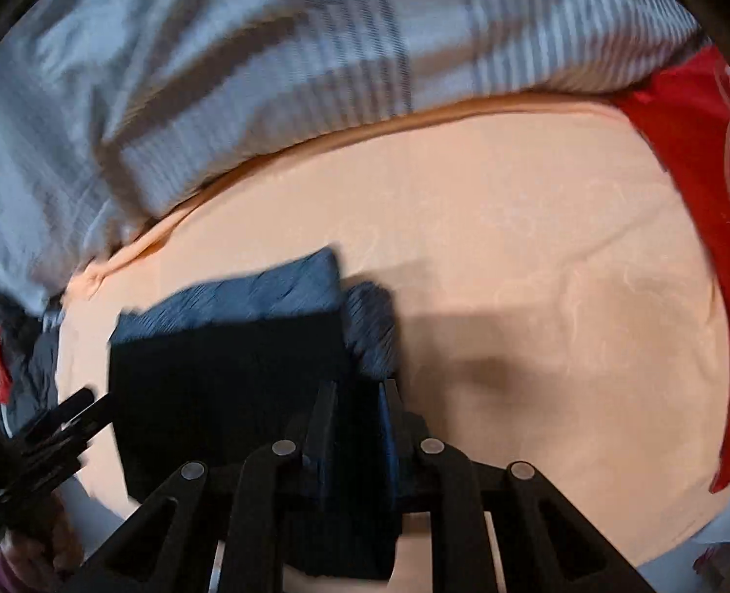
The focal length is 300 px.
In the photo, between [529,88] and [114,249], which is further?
[114,249]

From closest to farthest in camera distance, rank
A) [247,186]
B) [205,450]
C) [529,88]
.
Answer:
[205,450]
[529,88]
[247,186]

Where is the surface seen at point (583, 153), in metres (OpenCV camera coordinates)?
(0.161, -0.110, 0.162)

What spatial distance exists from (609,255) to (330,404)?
18.4 cm

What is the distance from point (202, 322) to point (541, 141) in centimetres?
26.0

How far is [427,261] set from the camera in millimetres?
186

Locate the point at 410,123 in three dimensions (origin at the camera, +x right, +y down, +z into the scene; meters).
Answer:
(0.036, -0.138, 0.209)

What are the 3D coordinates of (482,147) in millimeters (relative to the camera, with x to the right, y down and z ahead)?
(85, -110, 189)

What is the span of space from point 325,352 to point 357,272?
0.281 feet

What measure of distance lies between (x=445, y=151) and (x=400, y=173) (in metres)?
0.04

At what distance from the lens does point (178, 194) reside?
258 millimetres

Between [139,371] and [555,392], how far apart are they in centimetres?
27.0

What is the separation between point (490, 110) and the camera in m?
0.19

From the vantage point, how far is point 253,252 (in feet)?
0.80

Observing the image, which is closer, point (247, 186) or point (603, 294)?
point (603, 294)

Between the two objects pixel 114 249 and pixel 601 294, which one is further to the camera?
pixel 114 249

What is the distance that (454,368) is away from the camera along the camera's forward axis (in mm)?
163

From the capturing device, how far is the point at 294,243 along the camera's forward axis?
229 millimetres

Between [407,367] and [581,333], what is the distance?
107mm

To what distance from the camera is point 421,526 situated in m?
0.14

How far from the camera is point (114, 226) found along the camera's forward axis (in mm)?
280

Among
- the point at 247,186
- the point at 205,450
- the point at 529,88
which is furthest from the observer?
the point at 247,186

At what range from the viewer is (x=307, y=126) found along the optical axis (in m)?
0.21
